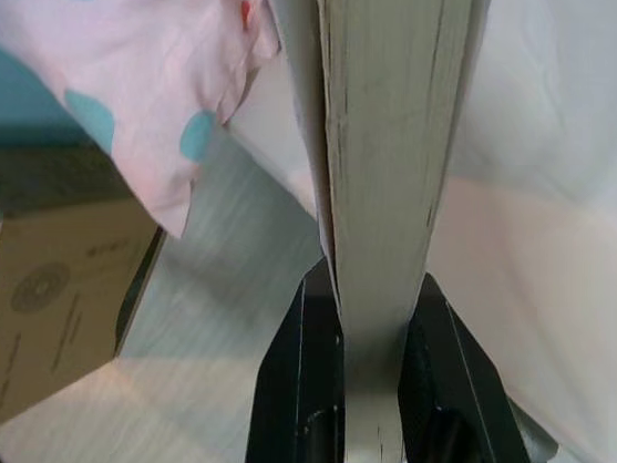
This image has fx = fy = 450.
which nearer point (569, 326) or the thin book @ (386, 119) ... The thin book @ (386, 119).
